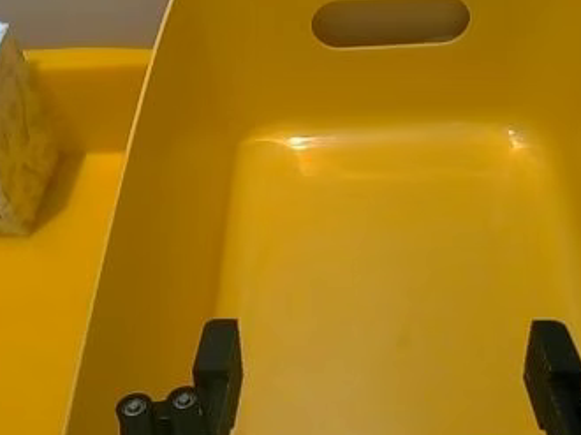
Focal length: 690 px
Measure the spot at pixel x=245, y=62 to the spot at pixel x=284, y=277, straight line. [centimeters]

11.6 cm

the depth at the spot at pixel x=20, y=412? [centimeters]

33.2 cm

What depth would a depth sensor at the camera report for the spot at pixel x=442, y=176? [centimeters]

38.4 cm

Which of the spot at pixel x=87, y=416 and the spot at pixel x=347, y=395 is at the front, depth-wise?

the spot at pixel x=87, y=416

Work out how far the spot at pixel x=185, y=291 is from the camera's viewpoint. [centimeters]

31.4 cm

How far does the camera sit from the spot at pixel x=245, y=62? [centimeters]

37.1 cm

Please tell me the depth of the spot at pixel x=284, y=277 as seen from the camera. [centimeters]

36.0 cm

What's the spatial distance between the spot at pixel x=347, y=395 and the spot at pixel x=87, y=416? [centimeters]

14.2 cm

